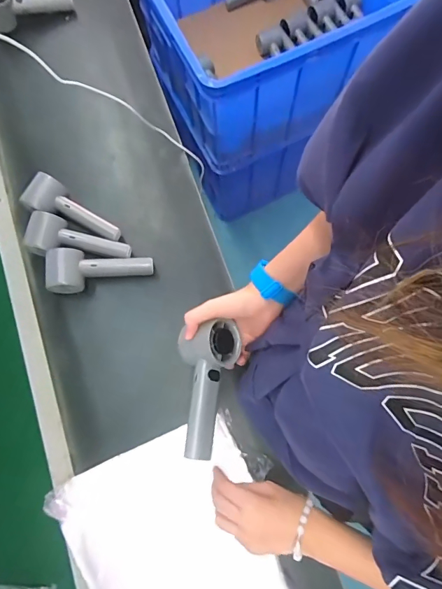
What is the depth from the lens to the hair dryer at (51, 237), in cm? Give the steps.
Opposite edges: (27, 225), (131, 256)
Physical span parallel to the image plane: about 17.1 cm
Apparent span = sqrt((131 - 27)^2 + (256 - 225)^2) = 109 px
Focal length: about 400 px
Distance = focal length * physical span / apparent span = 400 * 17.1 / 109 = 62.8 cm
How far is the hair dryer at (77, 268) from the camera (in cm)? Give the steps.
Opposite edges: (45, 271), (154, 271)
Physical span parallel to the image plane: about 16.9 cm
Apparent span = 154 - 45 = 109 px
Distance = focal length * physical span / apparent span = 400 * 16.9 / 109 = 62.0 cm
